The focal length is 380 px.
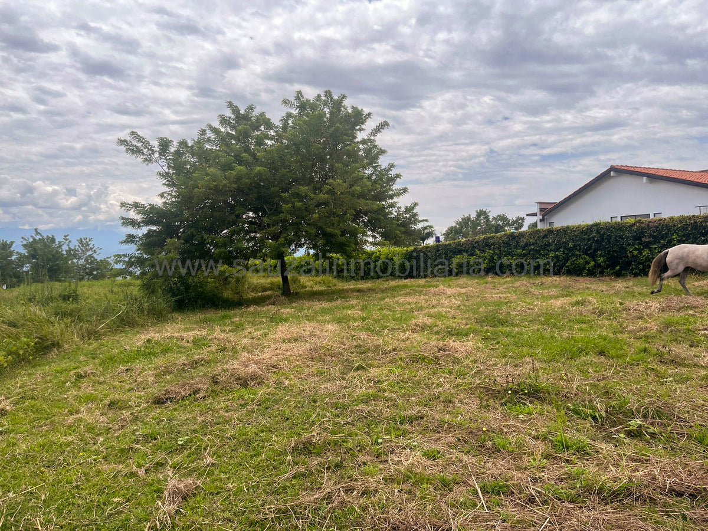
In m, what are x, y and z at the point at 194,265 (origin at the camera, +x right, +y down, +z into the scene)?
(-4.44, -0.01, 10.52)

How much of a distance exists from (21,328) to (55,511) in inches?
211

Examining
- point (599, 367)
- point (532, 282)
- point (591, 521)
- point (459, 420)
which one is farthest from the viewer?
point (532, 282)

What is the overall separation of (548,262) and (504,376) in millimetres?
10236

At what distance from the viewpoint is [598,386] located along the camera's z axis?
133 inches

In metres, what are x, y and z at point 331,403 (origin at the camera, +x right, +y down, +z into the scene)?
(-0.20, 1.26, 3.43)

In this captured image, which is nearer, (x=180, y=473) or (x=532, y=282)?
(x=180, y=473)

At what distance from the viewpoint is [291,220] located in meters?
10.4

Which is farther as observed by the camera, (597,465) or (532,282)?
(532,282)

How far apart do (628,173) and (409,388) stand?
1829 centimetres

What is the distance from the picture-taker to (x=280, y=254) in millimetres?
11016

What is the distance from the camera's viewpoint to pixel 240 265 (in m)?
11.3

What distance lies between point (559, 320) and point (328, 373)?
3874mm

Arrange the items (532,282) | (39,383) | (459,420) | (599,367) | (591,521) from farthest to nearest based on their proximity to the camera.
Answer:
(532,282) → (39,383) → (599,367) → (459,420) → (591,521)

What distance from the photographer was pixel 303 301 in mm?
10594

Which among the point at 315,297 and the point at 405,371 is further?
the point at 315,297

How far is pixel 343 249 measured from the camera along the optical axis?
11.1 m

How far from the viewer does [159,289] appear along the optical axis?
9.94 meters

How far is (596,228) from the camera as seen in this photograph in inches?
440

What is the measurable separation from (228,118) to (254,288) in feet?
18.6

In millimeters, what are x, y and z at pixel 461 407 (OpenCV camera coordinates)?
(909, 1203, 3184)

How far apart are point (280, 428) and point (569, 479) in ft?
6.72

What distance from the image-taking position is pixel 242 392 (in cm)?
384
